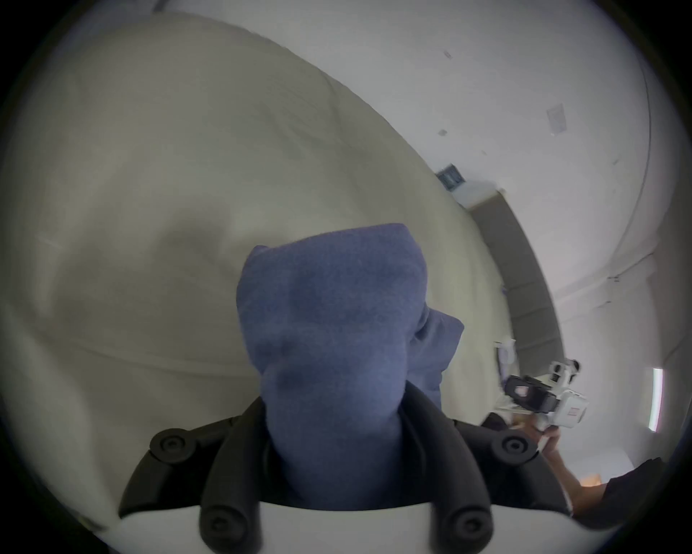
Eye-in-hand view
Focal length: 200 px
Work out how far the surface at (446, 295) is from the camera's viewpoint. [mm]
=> Roughly 352 millimetres.
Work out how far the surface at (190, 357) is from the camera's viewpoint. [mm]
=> Roughly 100 millimetres.
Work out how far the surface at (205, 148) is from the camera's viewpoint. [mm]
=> Roughly 150 millimetres.
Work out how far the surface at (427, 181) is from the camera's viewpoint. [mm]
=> Roughly 619 millimetres.
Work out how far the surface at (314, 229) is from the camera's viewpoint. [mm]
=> Roughly 204 millimetres.
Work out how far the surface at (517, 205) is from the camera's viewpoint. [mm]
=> Roughly 1115 millimetres.
